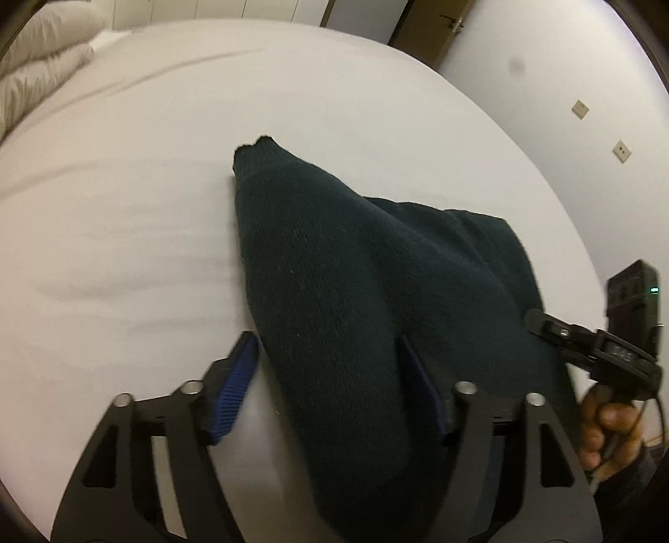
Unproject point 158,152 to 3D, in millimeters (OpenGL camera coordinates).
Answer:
(-170, 120, -201)

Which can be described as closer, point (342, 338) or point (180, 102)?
point (342, 338)

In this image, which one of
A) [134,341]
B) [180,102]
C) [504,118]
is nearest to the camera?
[134,341]

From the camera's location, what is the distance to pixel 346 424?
9.2 cm

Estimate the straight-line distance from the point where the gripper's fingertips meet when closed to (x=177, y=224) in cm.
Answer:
13.8

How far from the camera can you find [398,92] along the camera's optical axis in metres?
0.501

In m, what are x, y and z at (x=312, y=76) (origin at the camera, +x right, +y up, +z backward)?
(-0.029, 0.387, -0.409)

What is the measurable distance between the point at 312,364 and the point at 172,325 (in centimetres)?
9.2

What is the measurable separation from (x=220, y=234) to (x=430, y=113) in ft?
1.813

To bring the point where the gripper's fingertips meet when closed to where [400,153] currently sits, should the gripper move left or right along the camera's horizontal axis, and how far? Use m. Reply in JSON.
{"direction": "right", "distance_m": 0.100}

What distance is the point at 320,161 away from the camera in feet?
0.833

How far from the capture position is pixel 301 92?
34.7 cm

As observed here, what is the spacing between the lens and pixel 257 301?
123mm

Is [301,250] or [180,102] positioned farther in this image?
[180,102]

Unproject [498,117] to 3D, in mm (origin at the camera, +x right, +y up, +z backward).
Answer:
(1180, 1055, -1257)

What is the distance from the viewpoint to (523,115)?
1059mm

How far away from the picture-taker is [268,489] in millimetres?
99

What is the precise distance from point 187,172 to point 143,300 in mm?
126

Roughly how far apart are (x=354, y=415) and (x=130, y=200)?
0.226 m

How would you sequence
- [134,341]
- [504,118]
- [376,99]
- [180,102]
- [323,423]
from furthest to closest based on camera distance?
[504,118] → [376,99] → [180,102] → [134,341] → [323,423]

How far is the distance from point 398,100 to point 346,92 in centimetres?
14.3

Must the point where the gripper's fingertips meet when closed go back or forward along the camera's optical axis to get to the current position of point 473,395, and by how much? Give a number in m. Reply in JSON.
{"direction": "back", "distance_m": 0.063}

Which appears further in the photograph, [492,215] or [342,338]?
[492,215]

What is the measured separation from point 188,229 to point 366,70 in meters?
0.680

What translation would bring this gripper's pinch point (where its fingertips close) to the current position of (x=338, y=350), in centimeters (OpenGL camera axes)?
(0.5, 0.2, 2.6)

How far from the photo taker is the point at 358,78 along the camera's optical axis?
48.0 cm

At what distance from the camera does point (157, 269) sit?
14.9cm
